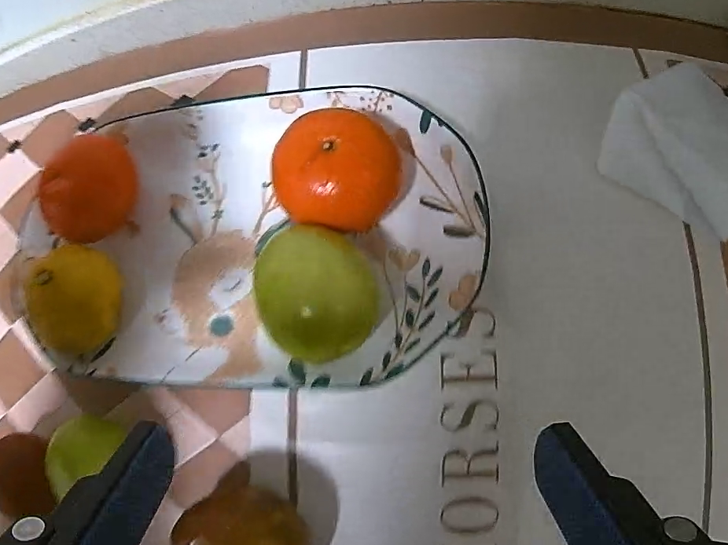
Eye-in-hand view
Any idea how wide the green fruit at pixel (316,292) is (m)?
0.053 meters
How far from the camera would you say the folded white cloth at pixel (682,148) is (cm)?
Approximately 22.8 centimeters.
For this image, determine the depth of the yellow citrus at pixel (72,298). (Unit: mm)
Approximately 212 millimeters.
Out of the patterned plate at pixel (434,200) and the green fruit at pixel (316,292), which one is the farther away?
The patterned plate sits farther back.
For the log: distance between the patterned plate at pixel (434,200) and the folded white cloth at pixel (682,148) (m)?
0.158 meters
